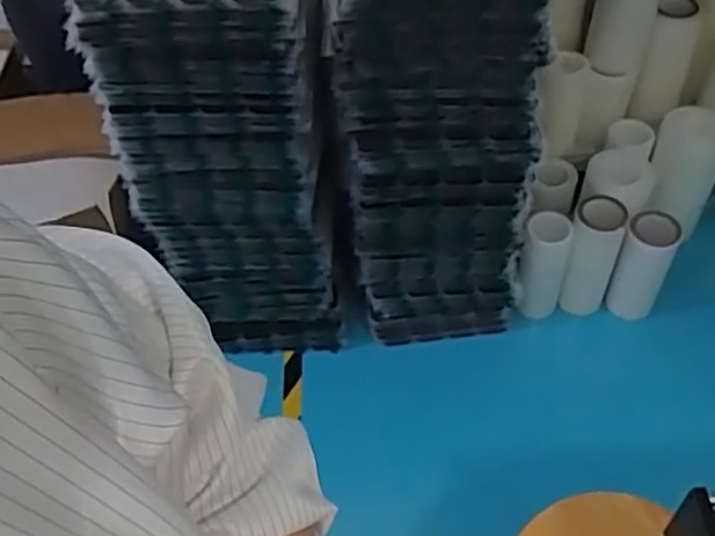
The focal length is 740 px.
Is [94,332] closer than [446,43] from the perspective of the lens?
Yes

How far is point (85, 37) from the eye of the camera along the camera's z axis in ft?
3.646

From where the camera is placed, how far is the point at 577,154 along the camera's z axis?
70.81 inches

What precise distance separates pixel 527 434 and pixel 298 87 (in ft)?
2.825

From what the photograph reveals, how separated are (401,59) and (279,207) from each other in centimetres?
36.6

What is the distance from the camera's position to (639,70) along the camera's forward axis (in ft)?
5.548

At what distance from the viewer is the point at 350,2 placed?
103.0 centimetres

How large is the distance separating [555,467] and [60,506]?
55.50 inches

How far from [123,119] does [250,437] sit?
38.11 inches

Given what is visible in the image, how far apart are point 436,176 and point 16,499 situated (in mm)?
1110

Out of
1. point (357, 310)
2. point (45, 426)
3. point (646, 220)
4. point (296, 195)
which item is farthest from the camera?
point (357, 310)

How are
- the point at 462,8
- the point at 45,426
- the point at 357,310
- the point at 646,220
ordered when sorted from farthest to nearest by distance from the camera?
the point at 357,310, the point at 646,220, the point at 462,8, the point at 45,426

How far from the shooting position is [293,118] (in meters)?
1.144

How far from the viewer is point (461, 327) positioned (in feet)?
5.410

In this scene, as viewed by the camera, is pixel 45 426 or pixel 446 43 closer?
pixel 45 426

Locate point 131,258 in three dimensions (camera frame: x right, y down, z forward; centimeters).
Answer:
(-10.9, -0.4, 36.3)

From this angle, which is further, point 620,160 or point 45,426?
point 620,160

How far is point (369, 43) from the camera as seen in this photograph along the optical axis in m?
1.078

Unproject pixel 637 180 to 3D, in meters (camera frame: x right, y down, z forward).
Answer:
(0.594, -0.187, 1.544)

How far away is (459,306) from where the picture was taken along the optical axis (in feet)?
5.216

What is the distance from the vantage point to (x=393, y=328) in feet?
5.445

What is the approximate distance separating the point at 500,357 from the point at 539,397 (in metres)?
0.134

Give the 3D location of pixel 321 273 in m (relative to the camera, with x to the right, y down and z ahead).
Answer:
(-0.071, 0.012, 1.483)
